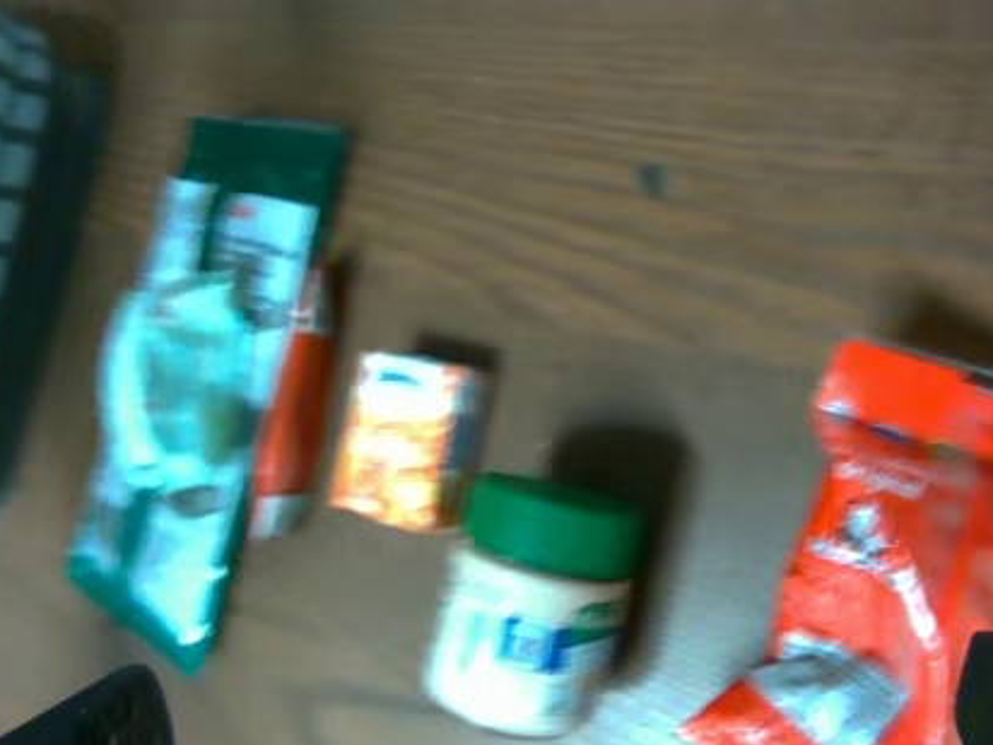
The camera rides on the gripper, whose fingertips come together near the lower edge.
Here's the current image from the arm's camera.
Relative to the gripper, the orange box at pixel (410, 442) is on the left.
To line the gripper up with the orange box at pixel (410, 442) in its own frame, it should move 6 cm left and 8 cm down.
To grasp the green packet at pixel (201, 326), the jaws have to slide left.
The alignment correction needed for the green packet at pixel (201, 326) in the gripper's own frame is 18 cm left and 5 cm down.
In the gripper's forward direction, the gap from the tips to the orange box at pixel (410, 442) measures 24 cm.
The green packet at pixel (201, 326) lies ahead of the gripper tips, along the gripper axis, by 32 cm.
